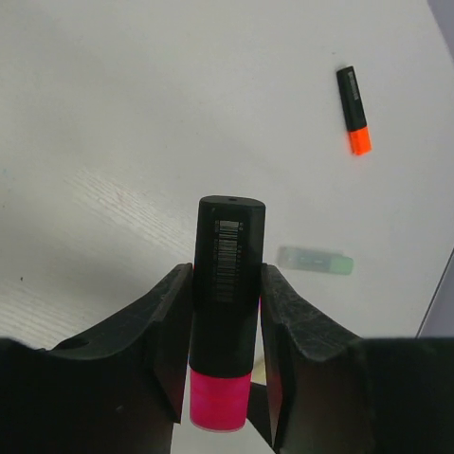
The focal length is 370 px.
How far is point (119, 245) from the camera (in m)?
0.312
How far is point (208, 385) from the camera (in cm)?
15.6
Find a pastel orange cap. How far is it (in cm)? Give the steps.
Location: (359, 137)
Endpoints: (357, 130), (363, 154)
Span in the image = √((363 − 357)² + (154 − 130)²) = 25 px
Physical span ≈ 3.1 cm
Depth = focal length × physical span / span in the image = 370 × 3.1 / 25 = 45.9 cm
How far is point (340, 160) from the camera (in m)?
0.458
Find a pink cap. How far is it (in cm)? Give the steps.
Location: (218, 398)
Endpoints: (191, 400), (248, 402)
Span in the image = √((248 − 191)² + (402 − 400)²) = 57 px
Physical span ≈ 2.5 cm
Depth = focal length × physical span / span in the image = 370 × 2.5 / 57 = 16.2 cm
